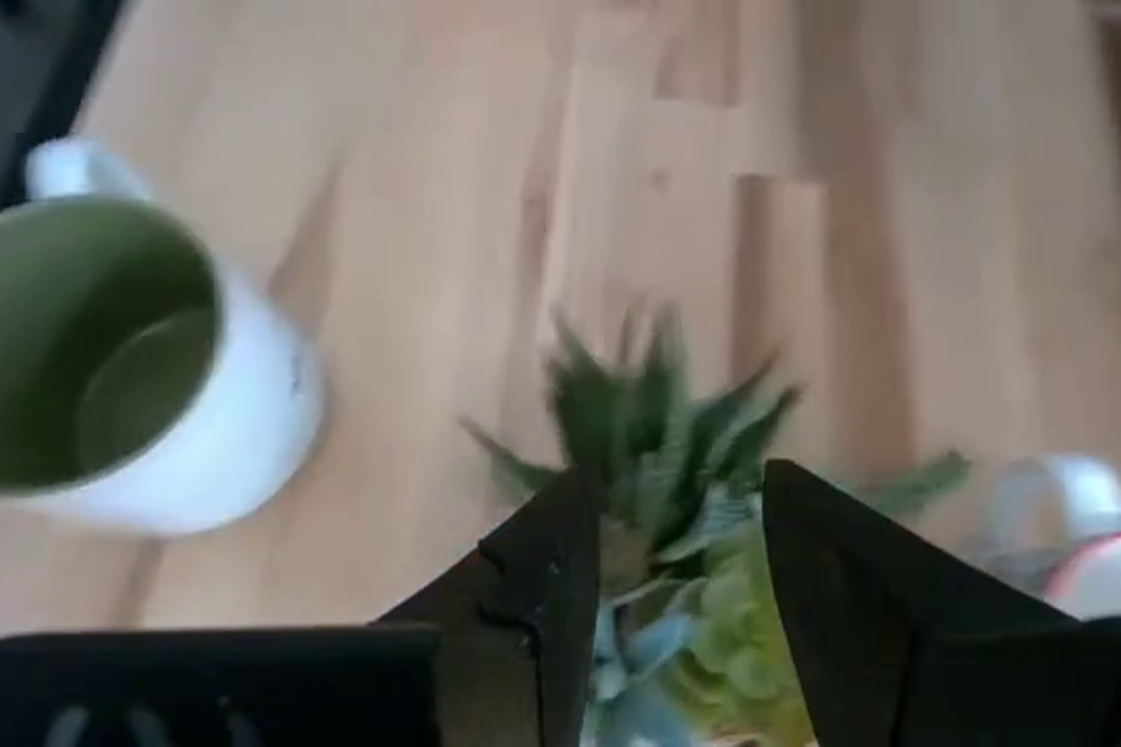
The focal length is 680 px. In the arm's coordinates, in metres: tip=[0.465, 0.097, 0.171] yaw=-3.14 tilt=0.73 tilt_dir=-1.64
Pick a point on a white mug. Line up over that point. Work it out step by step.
White mug: at (135, 374)
Spot straight below the gripper: (646, 544)
Gap right in the picture ≈ -0.200 m
Gap up in the picture ≈ 0.074 m
Picture right, in the arm's axes = (cos(yaw), sin(yaw)) = (cos(-3.14), sin(-3.14)) = (-1.000, -0.002)
Picture up, in the arm's axes = (-sin(yaw), cos(yaw)) = (0.002, -1.000)
Move = gap right × picture right + gap up × picture up = -0.200 × (-1.000, -0.002) + 0.074 × (0.002, -1.000) = (0.200, -0.074) m
New position = tip + move = (0.465, 0.097) + (0.200, -0.074) = (0.665, 0.023) m
Length of the move = √(0.200² + (-0.074)²) = 0.213 m
Lined up to begin with (within 0.02 m)? 0.213 ≥ 0.02, so no
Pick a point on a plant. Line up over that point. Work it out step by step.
Plant: at (669, 447)
Spot straight below the gripper: (646, 544)
Gap right in the picture ≈ 0.006 m
Gap up in the picture ≈ 0.025 m
Picture right, in the arm's axes = (cos(yaw), sin(yaw)) = (cos(-3.14), sin(-3.14)) = (-1.000, -0.002)
Picture up, in the arm's axes = (-sin(yaw), cos(yaw)) = (0.002, -1.000)
Move = gap right × picture right + gap up × picture up = 0.006 × (-1.000, -0.002) + 0.025 × (0.002, -1.000) = (-0.006, -0.025) m
New position = tip + move = (0.465, 0.097) + (-0.006, -0.025) = (0.459, 0.072) m
Length of the move = √((-0.006)² + (-0.025)²) = 0.026 m
Lined up to begin with (within 0.02 m)? 0.026 ≥ 0.02, so no
